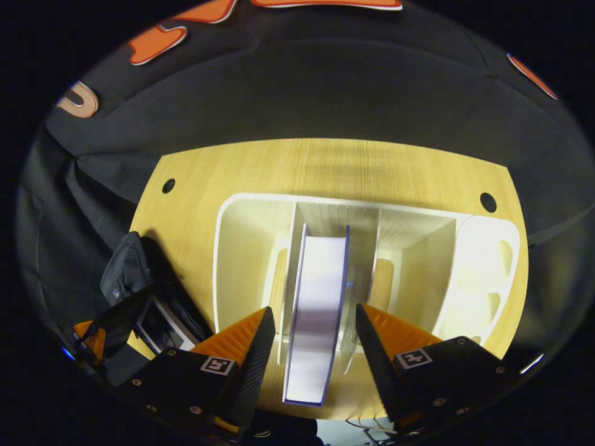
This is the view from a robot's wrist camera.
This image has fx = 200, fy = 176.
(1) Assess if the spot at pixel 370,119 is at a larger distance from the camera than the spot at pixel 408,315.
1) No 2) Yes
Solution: 2)
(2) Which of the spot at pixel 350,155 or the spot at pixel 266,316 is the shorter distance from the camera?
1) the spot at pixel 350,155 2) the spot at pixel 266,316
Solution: 2)
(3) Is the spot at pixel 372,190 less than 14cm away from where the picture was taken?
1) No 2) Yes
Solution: 1)
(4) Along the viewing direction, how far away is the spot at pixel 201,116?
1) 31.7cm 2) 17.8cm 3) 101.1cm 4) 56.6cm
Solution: 1)
